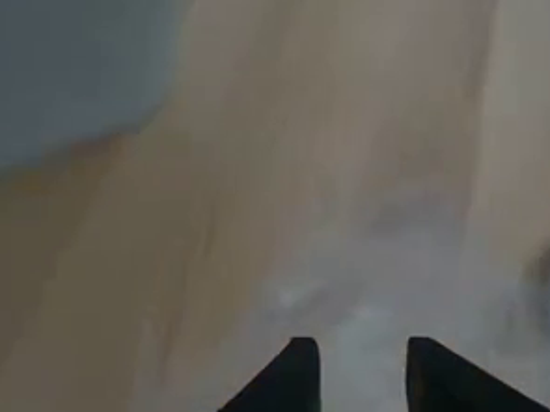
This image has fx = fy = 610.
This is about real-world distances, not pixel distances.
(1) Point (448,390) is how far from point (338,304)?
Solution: about 0.125 meters
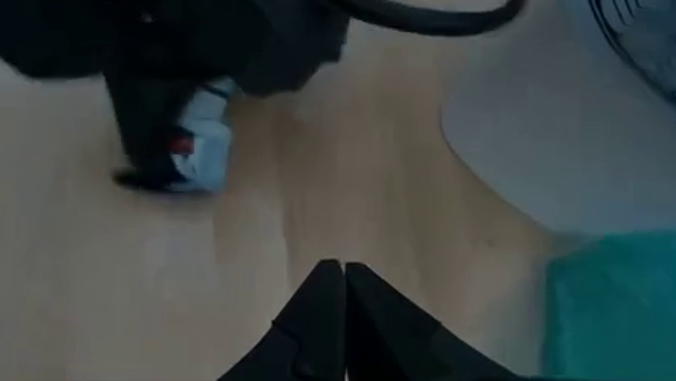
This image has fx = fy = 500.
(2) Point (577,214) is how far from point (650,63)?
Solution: about 0.191 meters
